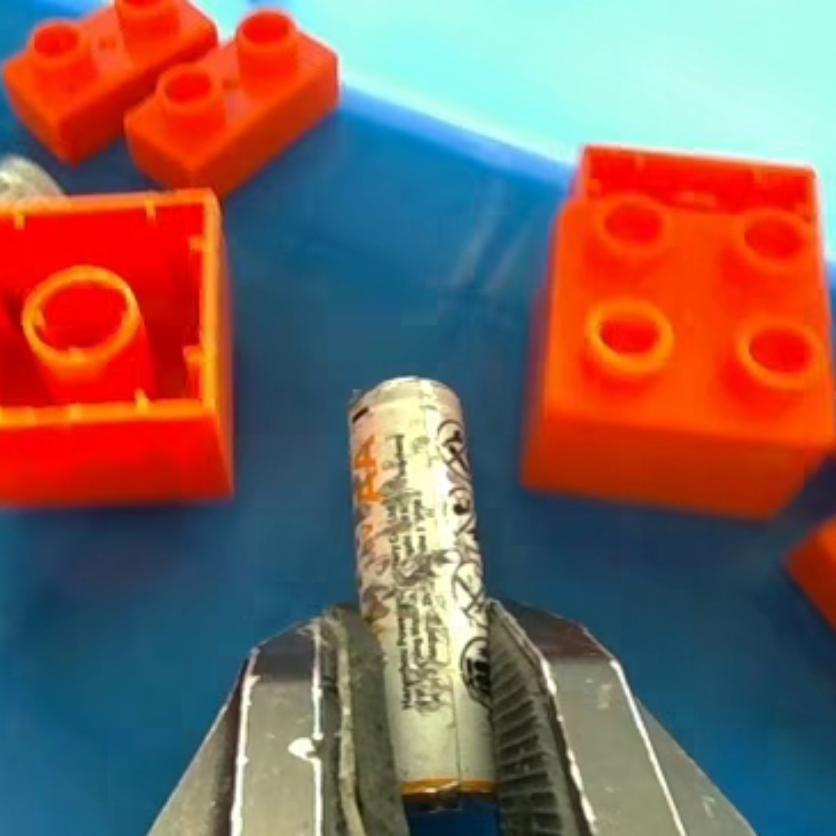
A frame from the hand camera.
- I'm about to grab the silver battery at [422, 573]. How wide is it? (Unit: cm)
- Probably around 1.3 centimetres.
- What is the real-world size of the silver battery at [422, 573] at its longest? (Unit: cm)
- I'd guess 4.7 centimetres.
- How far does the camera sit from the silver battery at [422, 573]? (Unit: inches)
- Around 3.8 inches.
